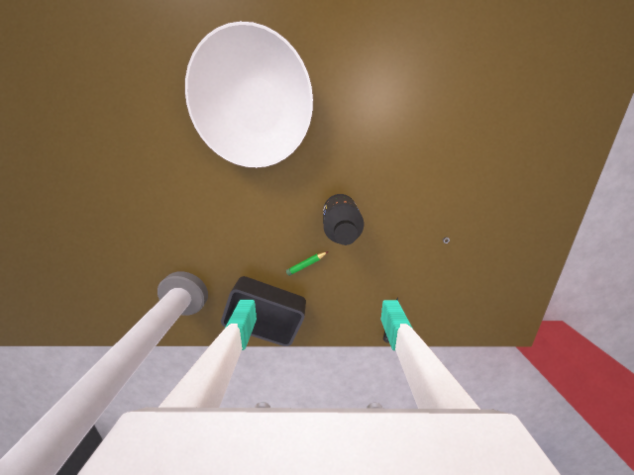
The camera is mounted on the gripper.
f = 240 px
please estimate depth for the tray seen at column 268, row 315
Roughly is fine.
493 mm

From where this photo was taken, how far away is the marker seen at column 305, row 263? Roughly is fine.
437 mm

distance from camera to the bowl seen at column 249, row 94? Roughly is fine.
347 mm

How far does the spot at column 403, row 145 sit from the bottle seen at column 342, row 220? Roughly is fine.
168 mm

